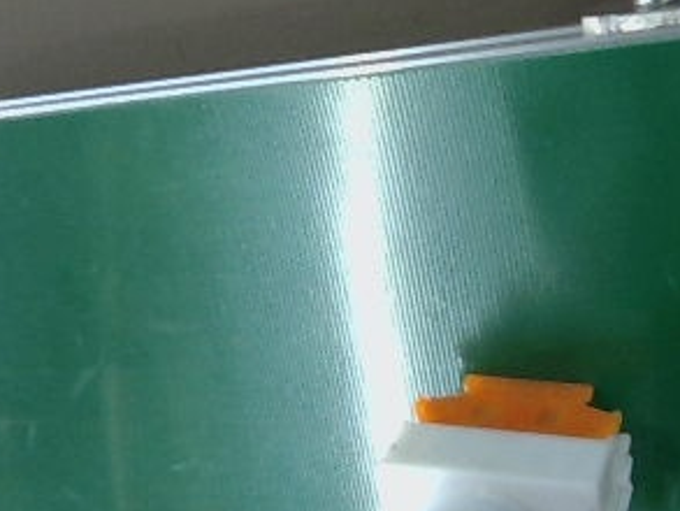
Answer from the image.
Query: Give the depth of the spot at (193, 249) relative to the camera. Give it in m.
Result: 0.220 m.
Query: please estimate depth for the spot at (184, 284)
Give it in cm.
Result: I'd estimate 22.4 cm.
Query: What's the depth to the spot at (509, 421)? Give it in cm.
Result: Approximately 19.5 cm.
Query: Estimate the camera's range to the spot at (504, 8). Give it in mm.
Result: Approximately 247 mm.
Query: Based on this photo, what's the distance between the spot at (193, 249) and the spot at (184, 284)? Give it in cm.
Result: roughly 0.8 cm
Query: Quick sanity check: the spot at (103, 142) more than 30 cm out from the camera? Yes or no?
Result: no
